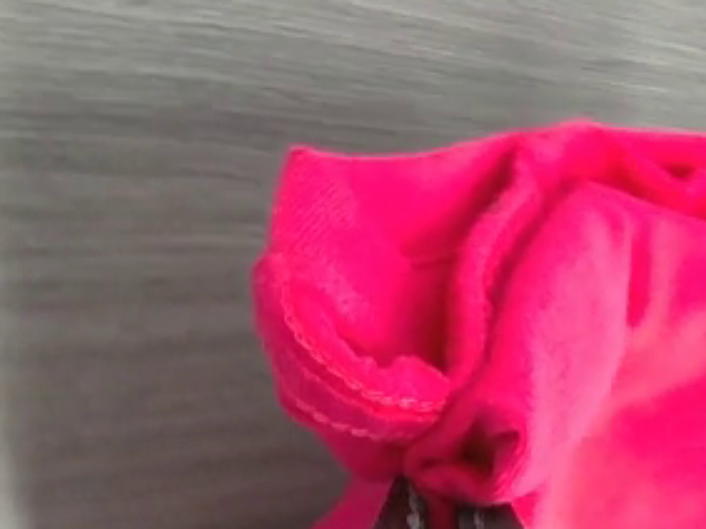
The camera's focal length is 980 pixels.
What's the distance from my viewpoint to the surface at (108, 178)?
~251 millimeters
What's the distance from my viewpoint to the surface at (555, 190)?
~177 millimeters
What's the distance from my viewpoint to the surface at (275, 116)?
~274 millimeters
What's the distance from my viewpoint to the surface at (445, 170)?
~167 millimeters
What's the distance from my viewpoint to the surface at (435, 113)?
~302 millimeters
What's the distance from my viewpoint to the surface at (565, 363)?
~143 millimeters
